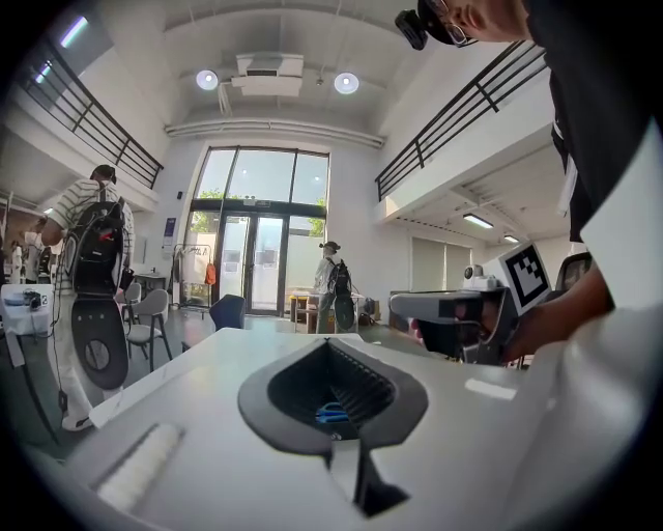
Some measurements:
- farther object (pixel 234,314 | pixel 377,203): pixel 377,203
- pixel 283,228 depth estimate: 12.1 feet
- pixel 183,269 depth value: 9.7 feet
